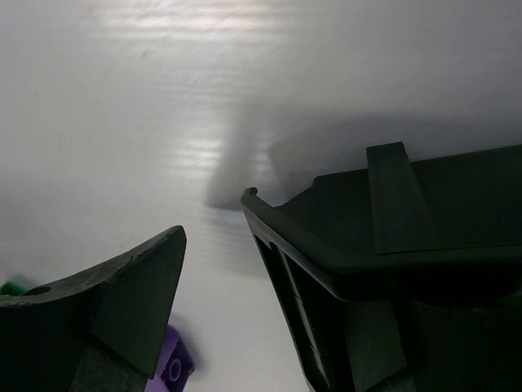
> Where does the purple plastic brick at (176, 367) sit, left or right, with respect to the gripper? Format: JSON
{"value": "left"}
